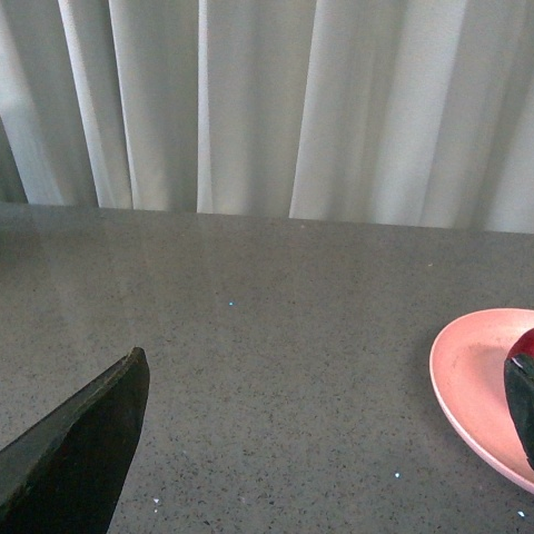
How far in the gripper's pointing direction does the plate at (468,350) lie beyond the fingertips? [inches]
Looks like 10.8 inches.
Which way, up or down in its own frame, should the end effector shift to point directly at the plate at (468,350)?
It's down.
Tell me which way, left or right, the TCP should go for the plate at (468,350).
right
